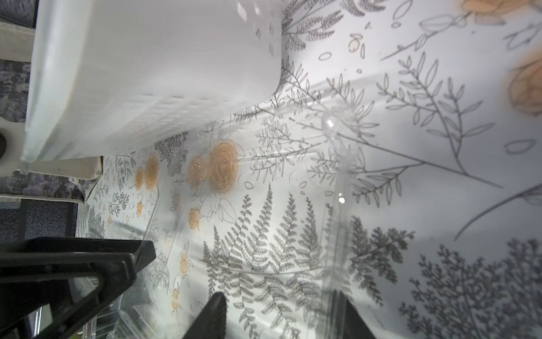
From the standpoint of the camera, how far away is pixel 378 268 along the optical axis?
9.9 centimetres

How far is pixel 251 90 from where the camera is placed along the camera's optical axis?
127 mm

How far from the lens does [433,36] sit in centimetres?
9.3

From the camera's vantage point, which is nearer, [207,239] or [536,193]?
[536,193]

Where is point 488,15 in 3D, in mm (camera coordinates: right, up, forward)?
(79, 52, 82)

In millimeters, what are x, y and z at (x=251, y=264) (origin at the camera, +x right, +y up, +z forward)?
(-13, -59, 150)

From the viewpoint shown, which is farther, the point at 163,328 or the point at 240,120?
the point at 163,328

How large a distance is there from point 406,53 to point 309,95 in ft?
0.16

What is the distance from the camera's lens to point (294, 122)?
137 mm

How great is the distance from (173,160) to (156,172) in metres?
0.04

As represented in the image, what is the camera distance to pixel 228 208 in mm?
173

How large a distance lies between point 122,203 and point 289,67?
13.05 inches

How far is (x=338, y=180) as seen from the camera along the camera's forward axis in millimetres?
116

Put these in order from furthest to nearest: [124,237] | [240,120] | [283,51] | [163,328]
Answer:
1. [124,237]
2. [163,328]
3. [240,120]
4. [283,51]

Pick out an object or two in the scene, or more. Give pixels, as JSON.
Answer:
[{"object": "clear lid", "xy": [333, 198]}]

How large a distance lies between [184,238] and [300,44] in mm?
181

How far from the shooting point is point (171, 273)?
0.736 ft

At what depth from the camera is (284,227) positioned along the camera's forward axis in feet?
0.44
